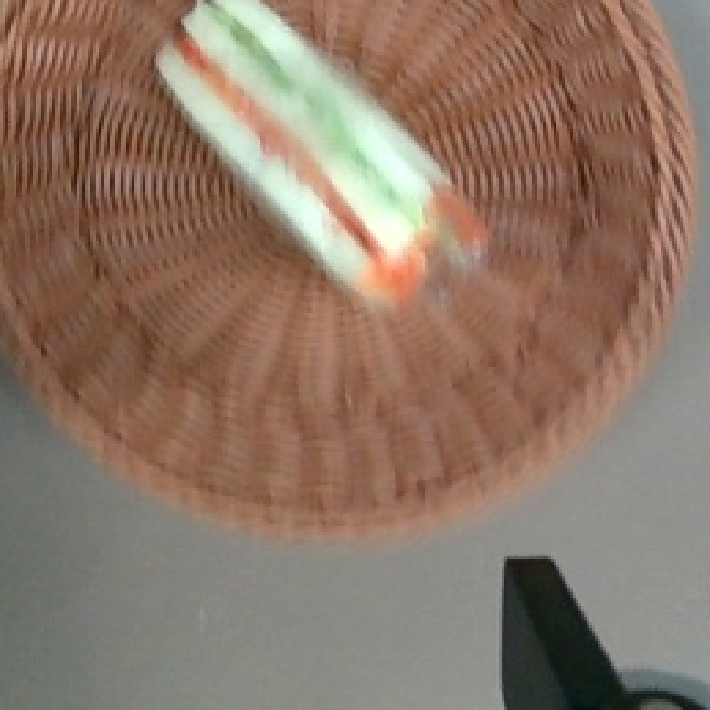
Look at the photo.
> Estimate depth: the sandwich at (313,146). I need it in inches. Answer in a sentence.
Along the camera's viewing axis, the sandwich at (313,146) is 14.6 in out.
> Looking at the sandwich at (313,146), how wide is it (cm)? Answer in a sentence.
The sandwich at (313,146) is approximately 5.4 cm in width.
